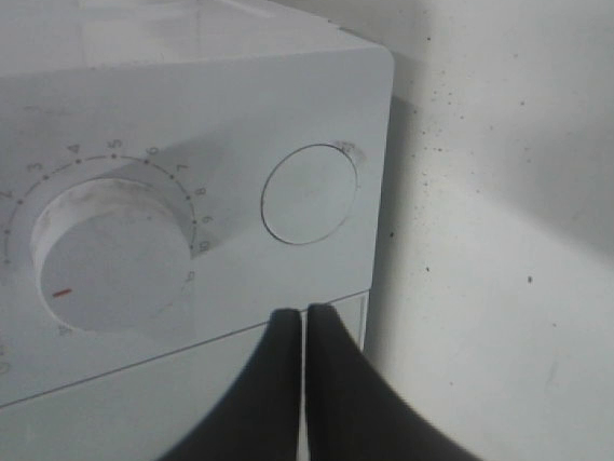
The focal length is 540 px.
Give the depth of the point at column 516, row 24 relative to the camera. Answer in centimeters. Depth: 14.6 cm.
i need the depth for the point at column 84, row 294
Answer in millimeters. Roughly 132 mm from the viewpoint.
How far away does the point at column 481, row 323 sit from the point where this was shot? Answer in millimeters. Approximately 175 mm.
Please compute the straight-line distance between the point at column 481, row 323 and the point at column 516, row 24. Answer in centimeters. I get 9.0 cm.
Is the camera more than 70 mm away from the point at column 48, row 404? yep
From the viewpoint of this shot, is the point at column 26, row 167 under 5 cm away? nope
